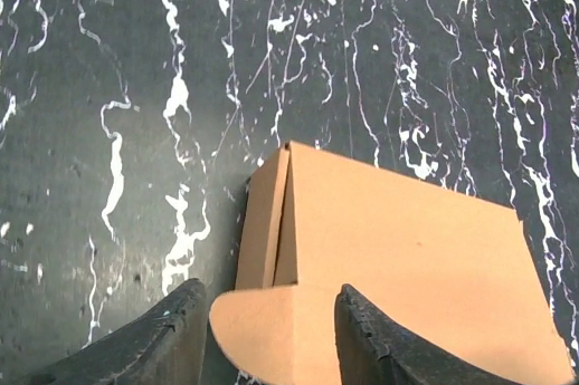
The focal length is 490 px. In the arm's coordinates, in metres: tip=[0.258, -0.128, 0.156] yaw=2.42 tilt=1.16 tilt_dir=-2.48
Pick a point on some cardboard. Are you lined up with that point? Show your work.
Cardboard: at (356, 225)
Where the gripper would land if lowered vertically: (171, 323)
Gap right in the picture ≈ 0.082 m
Gap up in the picture ≈ 0.049 m
Picture right, in the arm's axes = (cos(yaw), sin(yaw)) = (cos(2.42), sin(2.42)) = (-0.751, 0.661)
Picture up, in the arm's axes = (-sin(yaw), cos(yaw)) = (-0.661, -0.751)
Move = gap right × picture right + gap up × picture up = 0.082 × (-0.751, 0.661) + 0.049 × (-0.661, -0.751) = (-0.094, 0.017) m
New position = tip + move = (0.258, -0.128) + (-0.094, 0.017) = (0.164, -0.111) m
Length of the move = √((-0.094)² + 0.017²) = 0.096 m
Lined up (within 0.02 m)? 0.096 ≥ 0.02, so no
